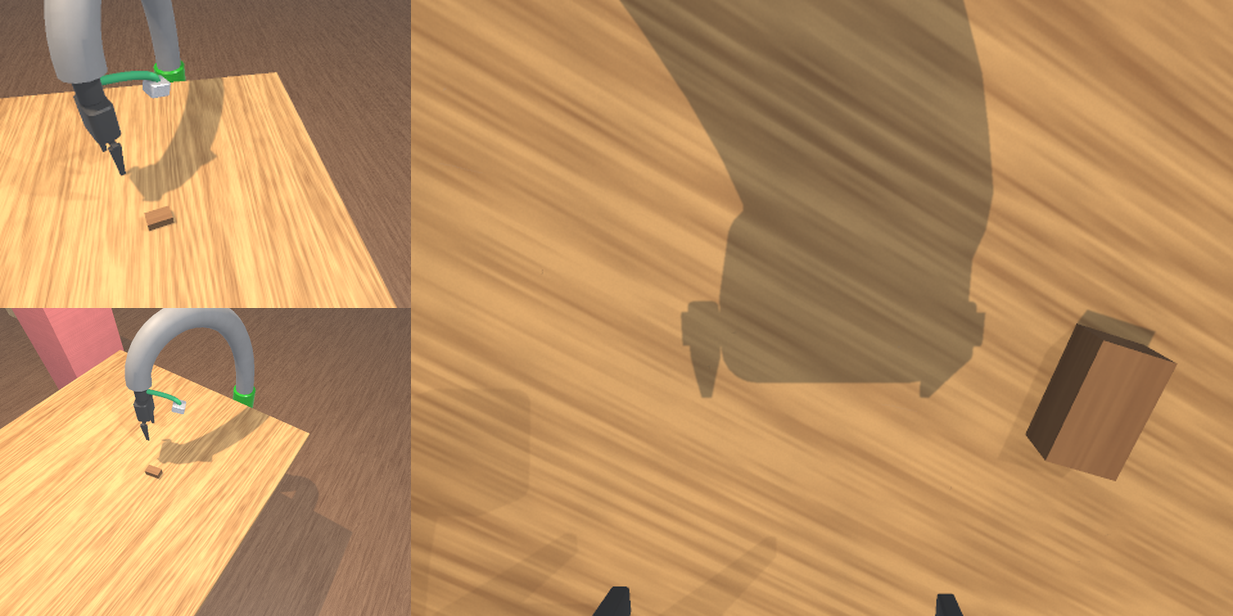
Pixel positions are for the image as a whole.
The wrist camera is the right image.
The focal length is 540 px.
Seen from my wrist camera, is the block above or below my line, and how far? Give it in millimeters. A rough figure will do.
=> Up by 24 mm
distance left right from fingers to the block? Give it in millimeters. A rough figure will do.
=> Right by 104 mm
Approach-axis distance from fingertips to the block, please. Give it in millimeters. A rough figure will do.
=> 65 mm
